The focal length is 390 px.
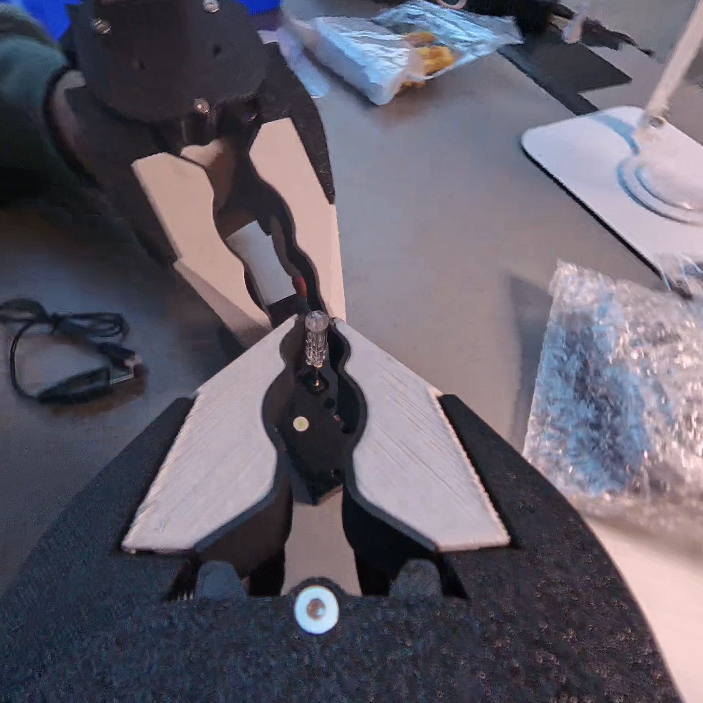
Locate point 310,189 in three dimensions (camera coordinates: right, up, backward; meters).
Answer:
(-0.020, 0.069, -0.167)

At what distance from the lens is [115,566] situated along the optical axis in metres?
0.06

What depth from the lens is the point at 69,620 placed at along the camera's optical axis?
5.0 centimetres

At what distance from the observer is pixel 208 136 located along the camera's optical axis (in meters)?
0.17

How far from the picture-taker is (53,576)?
54 mm

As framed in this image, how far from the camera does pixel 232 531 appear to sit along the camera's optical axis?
2.48 inches

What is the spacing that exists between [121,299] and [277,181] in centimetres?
14.1

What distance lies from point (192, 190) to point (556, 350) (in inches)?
8.46

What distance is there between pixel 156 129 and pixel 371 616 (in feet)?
0.59

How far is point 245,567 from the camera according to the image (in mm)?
69

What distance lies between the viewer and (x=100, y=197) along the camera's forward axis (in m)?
0.28

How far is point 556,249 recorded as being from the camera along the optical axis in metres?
0.31

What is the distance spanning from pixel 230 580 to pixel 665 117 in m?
0.50

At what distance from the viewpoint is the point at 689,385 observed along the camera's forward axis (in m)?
0.20

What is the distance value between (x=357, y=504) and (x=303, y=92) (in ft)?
0.57

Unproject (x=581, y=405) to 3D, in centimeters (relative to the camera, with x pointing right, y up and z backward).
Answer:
(12.1, -3.0, -22.0)

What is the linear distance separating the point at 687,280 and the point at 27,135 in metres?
0.43

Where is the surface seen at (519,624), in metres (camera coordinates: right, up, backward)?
(0.023, -0.038, -0.055)
